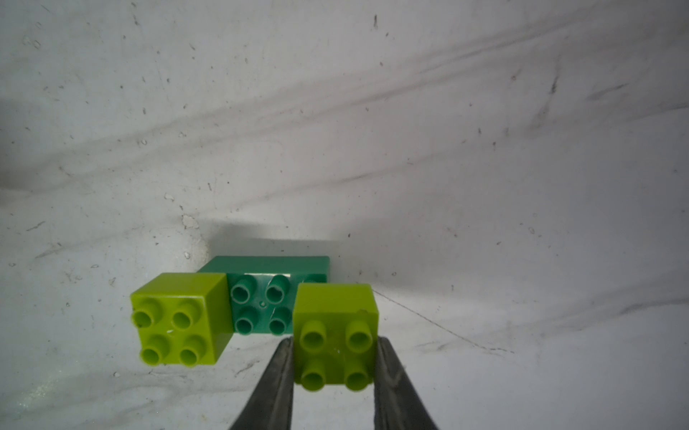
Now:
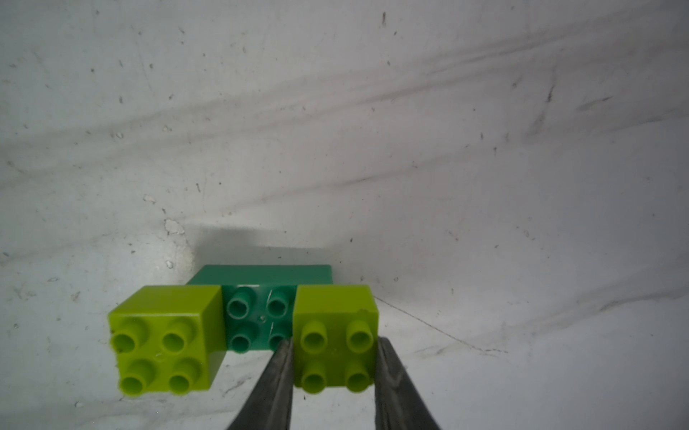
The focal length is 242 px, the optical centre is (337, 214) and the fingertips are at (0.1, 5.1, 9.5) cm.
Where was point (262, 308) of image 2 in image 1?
[262, 294]
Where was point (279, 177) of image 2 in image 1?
[280, 176]
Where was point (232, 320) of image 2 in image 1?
[236, 305]
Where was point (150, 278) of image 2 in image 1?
[171, 267]
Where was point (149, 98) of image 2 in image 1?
[167, 108]
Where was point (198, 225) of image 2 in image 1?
[210, 220]
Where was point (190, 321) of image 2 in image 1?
[195, 302]
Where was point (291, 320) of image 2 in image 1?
[290, 312]
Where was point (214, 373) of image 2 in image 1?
[220, 350]
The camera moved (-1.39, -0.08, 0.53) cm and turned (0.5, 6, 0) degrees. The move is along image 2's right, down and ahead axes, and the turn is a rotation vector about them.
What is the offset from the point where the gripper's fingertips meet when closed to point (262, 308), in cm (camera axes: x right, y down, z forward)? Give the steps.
Same point in image 1: (262, 294)
Lens distortion: small
With the camera's turn undone = (262, 294) rotated by (-0.5, -6, 0) degrees = (233, 300)
Parallax in x = 233 - 262 = -29 px
Pixels from centre = 233 - 337 = -104 px
Depth = (focal length * move right - pixels from centre * move ahead) / parallax = (242 * (-1.39) - (-104) * 0.53) / (-29) = (-336.38 - (-55.12)) / (-29) = -281.26 / (-29) = 9.7 cm
Right of the camera ~ -3.0 cm
Down from the camera ~ 3.5 cm
Offset = (right, down, depth) - fingertips = (-3.0, 3.5, 9.7) - (0.1, 5.1, 9.5) = (-3.1, -1.6, 0.2) cm
Would closing now pinch that exact spot? maybe
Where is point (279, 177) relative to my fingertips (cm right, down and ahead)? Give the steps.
Same point in image 1: (280, 176)
Lens distortion: small
With the camera's turn undone = (280, 176) rotated by (-0.5, -6, 0) degrees = (253, 177)
Parallax in x = 253 - 279 = -26 px
Pixels from centre = 253 - 337 = -84 px
Depth = (focal length * move right - pixels from centre * move ahead) / parallax = (242 * (-1.39) - (-84) * 0.53) / (-26) = (-336.38 - (-44.52)) / (-26) = -291.86 / (-26) = 11.2 cm
Right of the camera = (x - centre x) * depth / focal length = (279 - 337) * 11.2 / 242 = -2.7 cm
Down from the camera = (y - centre y) * depth / focal length = (177 - 214) * 11.2 / 242 = -1.7 cm
Offset = (right, down, depth) - fingertips = (-2.7, -1.7, 11.2) - (0.1, 5.1, 9.5) = (-2.8, -6.8, 1.7) cm
Would closing now pinch that exact spot? no
